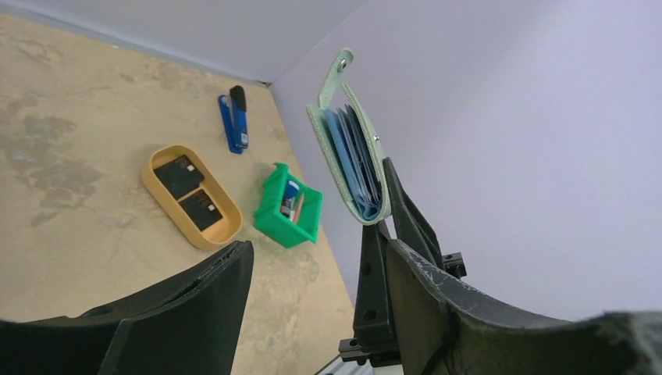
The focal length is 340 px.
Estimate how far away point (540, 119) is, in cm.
62.7
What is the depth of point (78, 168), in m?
0.48
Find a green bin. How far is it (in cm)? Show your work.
Location: (286, 232)
Endpoints: (262, 199), (319, 216)
Size in the image = sqrt((319 - 262)^2 + (216 - 199)^2) = 59 px
Physical size ≈ 13.2 cm
Depth = focal length * physical size / size in the image = 340 * 13.2 / 59 = 76.1 cm
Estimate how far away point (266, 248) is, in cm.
69.6
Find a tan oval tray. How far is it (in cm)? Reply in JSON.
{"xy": [208, 240], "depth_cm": 54.8}
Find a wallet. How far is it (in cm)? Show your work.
Location: (348, 138)
Endpoints: (321, 148), (373, 131)
Size in the image = sqrt((373 - 321)^2 + (148 - 131)^2) = 55 px
Physical size ≈ 3.0 cm
Depth = focal length * physical size / size in the image = 340 * 3.0 / 55 = 18.5 cm
